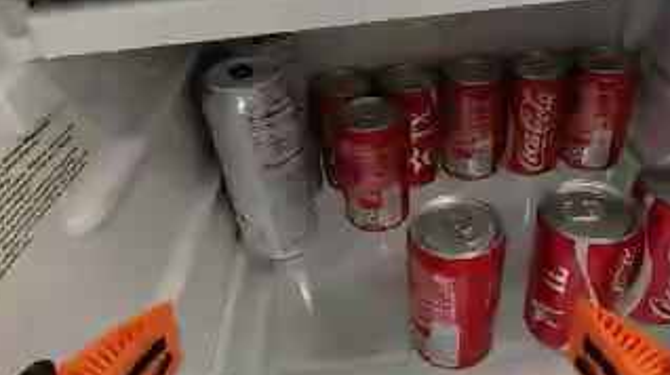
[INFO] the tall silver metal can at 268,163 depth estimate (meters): 0.362
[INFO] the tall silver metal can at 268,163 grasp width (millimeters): 69
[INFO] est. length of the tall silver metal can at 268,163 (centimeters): 15.9
